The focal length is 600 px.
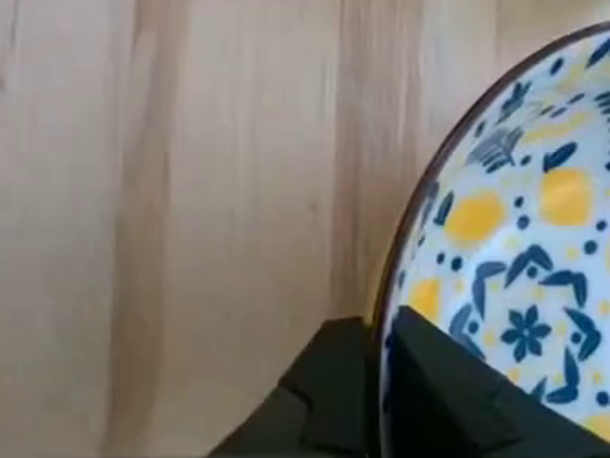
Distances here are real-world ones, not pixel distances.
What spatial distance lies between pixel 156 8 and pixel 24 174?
0.042 metres

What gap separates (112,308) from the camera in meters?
0.111

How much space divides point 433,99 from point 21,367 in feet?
0.341

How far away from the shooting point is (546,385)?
13.2 cm

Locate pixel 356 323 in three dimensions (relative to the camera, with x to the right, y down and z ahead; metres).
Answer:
(0.009, 0.016, 0.099)

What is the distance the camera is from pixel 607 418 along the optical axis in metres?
0.134

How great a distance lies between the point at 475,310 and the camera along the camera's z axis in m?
0.126

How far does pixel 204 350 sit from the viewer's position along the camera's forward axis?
117 millimetres

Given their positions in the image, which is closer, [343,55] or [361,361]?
[361,361]

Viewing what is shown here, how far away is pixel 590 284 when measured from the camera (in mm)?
134

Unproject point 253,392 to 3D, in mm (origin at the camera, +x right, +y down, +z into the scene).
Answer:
(-10, 33, 121)

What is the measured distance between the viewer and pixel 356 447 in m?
0.062

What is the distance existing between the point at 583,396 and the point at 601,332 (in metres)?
0.015

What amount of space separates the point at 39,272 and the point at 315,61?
0.071 metres

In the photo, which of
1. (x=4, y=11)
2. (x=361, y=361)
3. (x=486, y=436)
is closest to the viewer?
(x=486, y=436)

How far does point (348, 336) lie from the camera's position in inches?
3.61

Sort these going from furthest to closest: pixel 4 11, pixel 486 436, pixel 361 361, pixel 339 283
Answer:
pixel 339 283 > pixel 4 11 > pixel 361 361 > pixel 486 436

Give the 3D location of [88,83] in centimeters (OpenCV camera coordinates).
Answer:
(-4.1, -2.8, 11.3)

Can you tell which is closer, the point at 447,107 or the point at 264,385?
the point at 264,385

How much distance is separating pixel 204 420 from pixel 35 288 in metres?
0.040

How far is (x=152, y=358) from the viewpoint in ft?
0.373

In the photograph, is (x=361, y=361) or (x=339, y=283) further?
(x=339, y=283)

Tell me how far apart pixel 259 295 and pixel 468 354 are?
5.1cm
